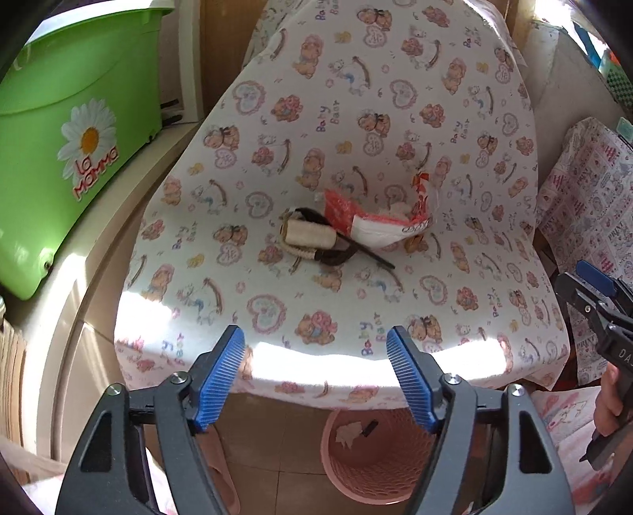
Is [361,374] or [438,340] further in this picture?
[438,340]

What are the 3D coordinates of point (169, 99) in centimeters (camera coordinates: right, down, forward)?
(-29.4, -33.3, 33.9)

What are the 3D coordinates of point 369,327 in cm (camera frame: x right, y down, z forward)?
(4.7, 5.4, 20.1)

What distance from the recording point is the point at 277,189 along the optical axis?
0.27 metres

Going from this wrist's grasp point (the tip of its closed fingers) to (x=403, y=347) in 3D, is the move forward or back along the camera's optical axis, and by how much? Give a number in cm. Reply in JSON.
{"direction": "back", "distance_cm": 3.7}

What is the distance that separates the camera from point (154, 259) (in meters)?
0.21

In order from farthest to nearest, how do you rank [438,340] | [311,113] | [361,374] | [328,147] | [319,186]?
[319,186] > [328,147] > [311,113] > [438,340] > [361,374]

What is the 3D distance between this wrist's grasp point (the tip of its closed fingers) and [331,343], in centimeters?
6.7

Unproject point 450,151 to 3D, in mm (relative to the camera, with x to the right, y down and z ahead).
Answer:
(174, -145, 252)

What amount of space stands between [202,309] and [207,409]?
14.0 centimetres

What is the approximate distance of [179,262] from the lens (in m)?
0.22

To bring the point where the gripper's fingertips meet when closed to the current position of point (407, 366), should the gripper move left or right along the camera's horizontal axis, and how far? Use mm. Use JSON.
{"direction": "right", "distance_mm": 37}

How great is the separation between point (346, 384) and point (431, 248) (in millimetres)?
186

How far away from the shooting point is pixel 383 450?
1.453ft

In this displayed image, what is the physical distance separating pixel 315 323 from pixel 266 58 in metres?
0.25

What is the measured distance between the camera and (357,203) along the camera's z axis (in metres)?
0.29

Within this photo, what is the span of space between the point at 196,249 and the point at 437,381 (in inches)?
9.28

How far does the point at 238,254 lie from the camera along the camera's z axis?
0.23 m

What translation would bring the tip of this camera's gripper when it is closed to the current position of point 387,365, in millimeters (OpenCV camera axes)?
(60, 48, 51)

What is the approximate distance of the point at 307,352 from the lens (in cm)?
18.2

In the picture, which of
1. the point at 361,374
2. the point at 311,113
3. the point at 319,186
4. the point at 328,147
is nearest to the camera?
the point at 361,374

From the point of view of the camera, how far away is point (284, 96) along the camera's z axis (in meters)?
0.20

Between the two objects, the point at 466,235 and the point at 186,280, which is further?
the point at 466,235

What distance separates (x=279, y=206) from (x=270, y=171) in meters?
0.04

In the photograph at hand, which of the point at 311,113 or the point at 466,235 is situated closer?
the point at 311,113

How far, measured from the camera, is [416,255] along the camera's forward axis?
0.26 m

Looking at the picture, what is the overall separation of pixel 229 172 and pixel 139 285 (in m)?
0.16
